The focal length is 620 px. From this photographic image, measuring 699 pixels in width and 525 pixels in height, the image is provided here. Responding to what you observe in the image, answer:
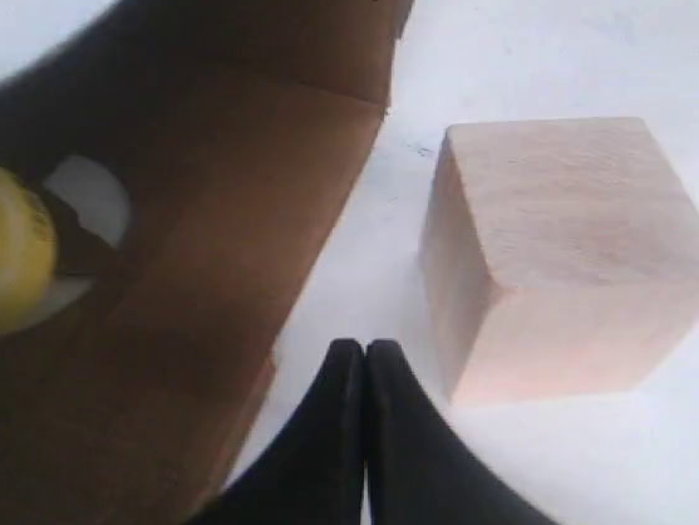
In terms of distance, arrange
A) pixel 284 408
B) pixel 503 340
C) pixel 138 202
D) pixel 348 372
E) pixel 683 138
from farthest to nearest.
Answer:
pixel 683 138 > pixel 138 202 > pixel 284 408 > pixel 503 340 > pixel 348 372

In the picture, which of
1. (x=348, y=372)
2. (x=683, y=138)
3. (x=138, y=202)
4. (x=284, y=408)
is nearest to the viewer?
(x=348, y=372)

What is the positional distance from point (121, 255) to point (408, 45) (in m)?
0.182

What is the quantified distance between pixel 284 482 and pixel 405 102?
0.235 metres

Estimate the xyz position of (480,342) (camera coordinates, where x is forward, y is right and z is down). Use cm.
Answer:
(16.0, 3.3, 2.0)

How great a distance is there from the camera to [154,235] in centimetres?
22.2

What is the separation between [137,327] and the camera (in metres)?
0.199

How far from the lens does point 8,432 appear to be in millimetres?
177

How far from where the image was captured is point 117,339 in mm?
196

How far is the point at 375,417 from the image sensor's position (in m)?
0.090

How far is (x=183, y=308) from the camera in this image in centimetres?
20.4

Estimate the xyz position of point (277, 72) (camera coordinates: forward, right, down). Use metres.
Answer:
(0.272, -0.032, -0.085)

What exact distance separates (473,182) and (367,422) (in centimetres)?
8.9

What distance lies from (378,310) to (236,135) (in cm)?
10.1

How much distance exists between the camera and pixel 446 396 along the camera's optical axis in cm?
19.3

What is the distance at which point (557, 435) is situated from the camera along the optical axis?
0.187m

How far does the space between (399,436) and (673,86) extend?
28.5 centimetres

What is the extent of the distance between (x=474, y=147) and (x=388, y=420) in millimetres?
105

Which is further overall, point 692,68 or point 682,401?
point 692,68

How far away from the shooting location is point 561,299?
5.80 inches

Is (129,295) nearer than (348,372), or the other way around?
(348,372)

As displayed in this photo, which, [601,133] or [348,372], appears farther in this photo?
[601,133]

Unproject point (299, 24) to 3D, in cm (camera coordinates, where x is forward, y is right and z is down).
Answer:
(24.7, -2.0, -9.7)
